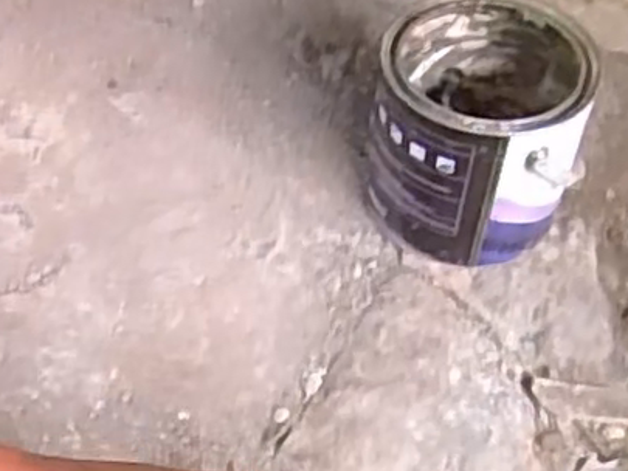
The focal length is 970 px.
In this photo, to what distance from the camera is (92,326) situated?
724 mm

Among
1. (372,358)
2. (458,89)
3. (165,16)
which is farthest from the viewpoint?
(165,16)

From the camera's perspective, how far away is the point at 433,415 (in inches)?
27.03

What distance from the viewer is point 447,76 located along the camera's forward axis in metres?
0.78

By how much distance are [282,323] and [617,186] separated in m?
0.31

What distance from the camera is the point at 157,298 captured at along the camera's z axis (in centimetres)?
74.1

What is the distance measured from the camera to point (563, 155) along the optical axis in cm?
67.3

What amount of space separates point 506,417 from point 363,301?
0.13 metres

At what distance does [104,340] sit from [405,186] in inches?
9.86

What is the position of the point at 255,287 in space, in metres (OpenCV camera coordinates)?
(-0.046, 0.039, 0.747)

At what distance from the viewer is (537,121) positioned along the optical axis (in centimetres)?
64.9

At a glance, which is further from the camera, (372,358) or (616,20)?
(616,20)

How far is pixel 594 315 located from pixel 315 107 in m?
0.28

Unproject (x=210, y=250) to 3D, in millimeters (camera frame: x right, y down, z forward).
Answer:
(-83, 11, 763)

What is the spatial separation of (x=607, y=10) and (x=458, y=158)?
1.238 feet

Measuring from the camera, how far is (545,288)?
0.77 m

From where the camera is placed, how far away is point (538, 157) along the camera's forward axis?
66.1 cm

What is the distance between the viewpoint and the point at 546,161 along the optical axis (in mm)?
670

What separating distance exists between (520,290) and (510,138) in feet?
0.53

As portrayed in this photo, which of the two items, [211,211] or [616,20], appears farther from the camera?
[616,20]

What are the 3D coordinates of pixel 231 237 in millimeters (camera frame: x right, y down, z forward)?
(-66, 2, 766)

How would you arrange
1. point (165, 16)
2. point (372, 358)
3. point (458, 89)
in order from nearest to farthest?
point (372, 358) < point (458, 89) < point (165, 16)

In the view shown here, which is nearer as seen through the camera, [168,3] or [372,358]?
[372,358]
